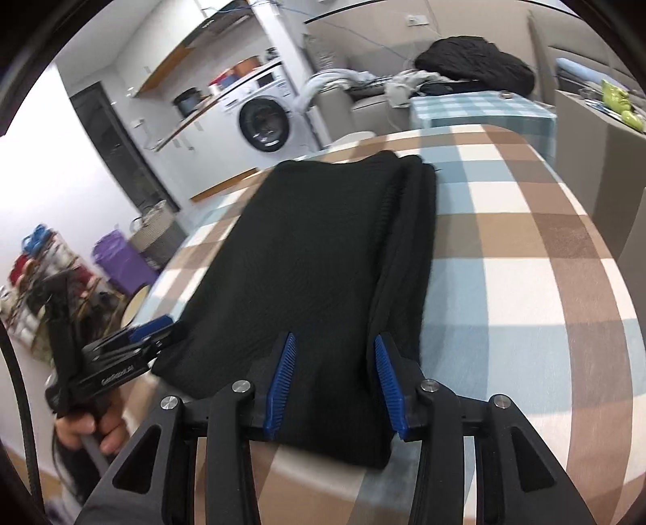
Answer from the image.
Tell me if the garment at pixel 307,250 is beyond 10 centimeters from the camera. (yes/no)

Yes

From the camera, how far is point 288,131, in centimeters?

Close to 164.1 centimeters.

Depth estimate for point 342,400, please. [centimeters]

11.5 centimeters from the camera.

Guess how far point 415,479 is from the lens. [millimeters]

About 97 millimeters from the camera.

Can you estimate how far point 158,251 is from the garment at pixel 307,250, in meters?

My estimate is 1.646 meters.

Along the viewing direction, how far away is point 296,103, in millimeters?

1331 millimeters, roughly.

